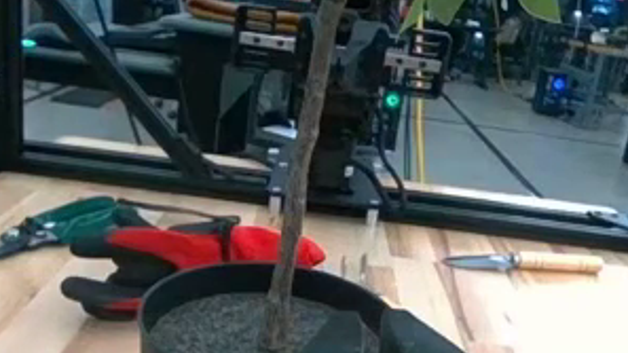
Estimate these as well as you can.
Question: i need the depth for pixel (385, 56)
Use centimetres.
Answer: Around 57.9 centimetres.

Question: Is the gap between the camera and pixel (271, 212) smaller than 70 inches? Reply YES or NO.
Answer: YES.

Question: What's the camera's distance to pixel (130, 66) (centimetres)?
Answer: Around 122.1 centimetres.

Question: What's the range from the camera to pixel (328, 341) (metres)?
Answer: Around 0.090 metres.

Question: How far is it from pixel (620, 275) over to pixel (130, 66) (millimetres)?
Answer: Around 877 millimetres.

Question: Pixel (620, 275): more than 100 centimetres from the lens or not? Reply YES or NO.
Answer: NO.

